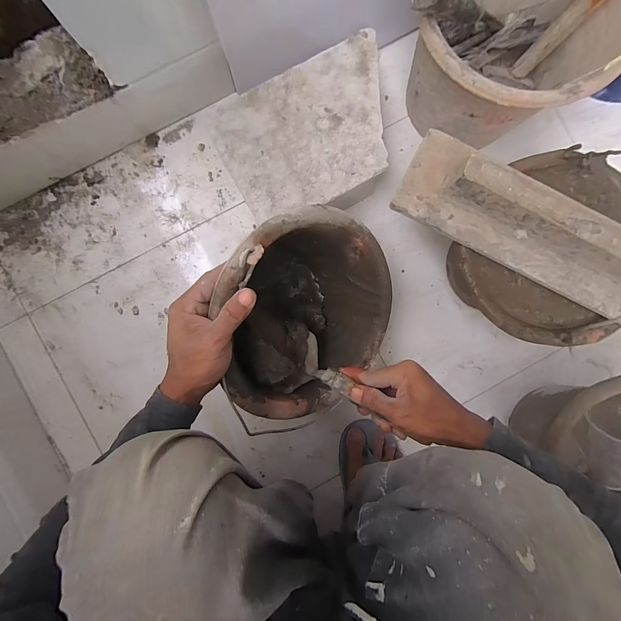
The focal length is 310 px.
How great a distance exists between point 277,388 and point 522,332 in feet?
1.044

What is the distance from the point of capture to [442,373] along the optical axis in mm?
554

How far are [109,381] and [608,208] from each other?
78.8cm

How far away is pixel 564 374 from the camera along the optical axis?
0.560m

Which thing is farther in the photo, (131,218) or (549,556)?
(131,218)

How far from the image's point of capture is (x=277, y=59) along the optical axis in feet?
1.651

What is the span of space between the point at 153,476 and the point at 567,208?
456 millimetres

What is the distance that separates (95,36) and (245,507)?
531mm

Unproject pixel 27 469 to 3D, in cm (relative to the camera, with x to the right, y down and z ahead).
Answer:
(-43.0, 24.2, 47.4)

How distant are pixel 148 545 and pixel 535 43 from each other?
2.394 feet

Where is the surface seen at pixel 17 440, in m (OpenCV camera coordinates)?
(-0.451, 0.200, 0.479)

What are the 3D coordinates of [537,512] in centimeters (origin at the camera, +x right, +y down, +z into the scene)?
(12.8, 11.3, 17.5)

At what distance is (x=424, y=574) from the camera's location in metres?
0.177

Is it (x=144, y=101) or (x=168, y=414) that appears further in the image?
(x=144, y=101)

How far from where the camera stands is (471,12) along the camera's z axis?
0.389 metres

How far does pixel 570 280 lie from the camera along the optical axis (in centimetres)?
38.3

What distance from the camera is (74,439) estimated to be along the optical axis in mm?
515

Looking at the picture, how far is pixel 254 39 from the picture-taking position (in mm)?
458

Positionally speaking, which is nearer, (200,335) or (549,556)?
(549,556)

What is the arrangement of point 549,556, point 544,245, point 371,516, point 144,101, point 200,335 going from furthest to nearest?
1. point 144,101
2. point 544,245
3. point 200,335
4. point 371,516
5. point 549,556

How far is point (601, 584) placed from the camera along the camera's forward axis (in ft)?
0.527

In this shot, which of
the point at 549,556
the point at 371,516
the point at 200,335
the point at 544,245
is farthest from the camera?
the point at 544,245

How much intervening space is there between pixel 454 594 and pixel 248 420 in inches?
16.17
